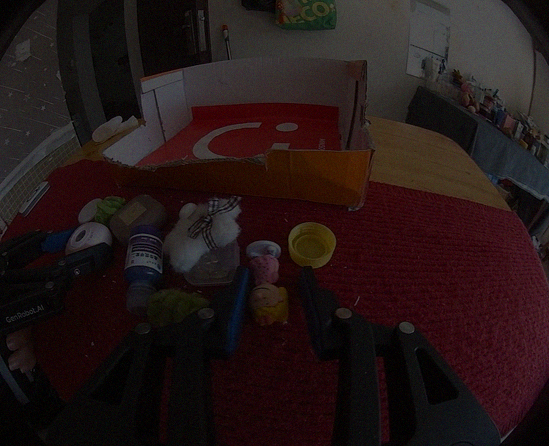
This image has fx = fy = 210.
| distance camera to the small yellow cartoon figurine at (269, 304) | 9.9 centimetres. |
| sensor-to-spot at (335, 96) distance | 26.9 centimetres. |
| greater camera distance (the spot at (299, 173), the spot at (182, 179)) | The spot at (182, 179). |
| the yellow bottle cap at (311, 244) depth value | 13.9 centimetres. |
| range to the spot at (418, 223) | 15.2 centimetres. |
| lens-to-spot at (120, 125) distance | 42.4 centimetres. |
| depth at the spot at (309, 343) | 9.5 centimetres. |
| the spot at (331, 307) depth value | 8.1 centimetres. |
